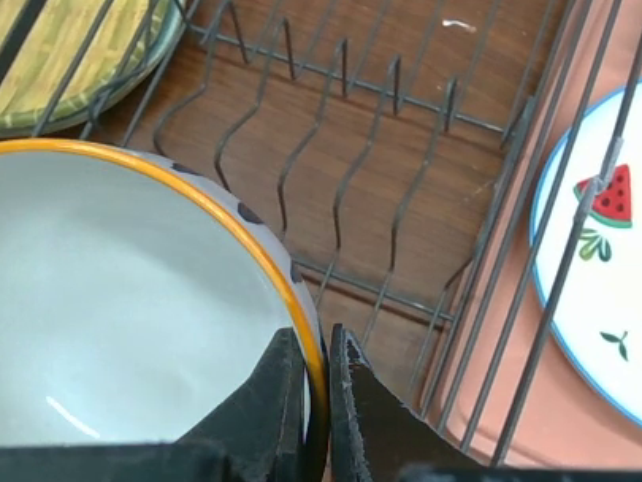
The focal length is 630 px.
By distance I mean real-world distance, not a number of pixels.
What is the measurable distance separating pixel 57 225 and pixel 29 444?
5.7cm

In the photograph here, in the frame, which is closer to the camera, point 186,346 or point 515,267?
point 186,346

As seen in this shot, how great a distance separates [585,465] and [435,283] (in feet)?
1.050

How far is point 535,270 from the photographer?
311 millimetres

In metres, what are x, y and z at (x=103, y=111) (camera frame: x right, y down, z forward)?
(-0.133, -0.079, 0.384)

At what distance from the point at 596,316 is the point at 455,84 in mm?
159

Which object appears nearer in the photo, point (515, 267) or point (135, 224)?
point (135, 224)

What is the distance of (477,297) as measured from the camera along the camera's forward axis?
1.022 feet

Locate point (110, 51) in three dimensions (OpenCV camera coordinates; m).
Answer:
(-0.123, -0.111, 0.369)

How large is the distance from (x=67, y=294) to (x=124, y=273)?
0.016 m

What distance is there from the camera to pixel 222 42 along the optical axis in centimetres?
39.5

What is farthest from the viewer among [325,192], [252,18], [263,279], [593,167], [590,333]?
[252,18]

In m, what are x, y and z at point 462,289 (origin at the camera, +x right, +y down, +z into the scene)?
(0.078, 0.027, 0.345)

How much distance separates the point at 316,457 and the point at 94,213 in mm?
80

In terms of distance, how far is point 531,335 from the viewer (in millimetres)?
318

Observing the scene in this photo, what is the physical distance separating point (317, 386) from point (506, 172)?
0.892ft

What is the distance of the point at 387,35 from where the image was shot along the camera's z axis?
1.285ft

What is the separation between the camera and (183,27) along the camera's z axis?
374mm

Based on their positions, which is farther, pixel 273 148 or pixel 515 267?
pixel 273 148

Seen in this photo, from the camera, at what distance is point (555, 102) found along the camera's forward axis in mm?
327

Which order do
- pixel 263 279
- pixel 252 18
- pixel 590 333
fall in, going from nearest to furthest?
pixel 263 279, pixel 590 333, pixel 252 18

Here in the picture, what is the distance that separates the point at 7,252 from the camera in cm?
15.2

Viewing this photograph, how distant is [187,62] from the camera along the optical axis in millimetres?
391
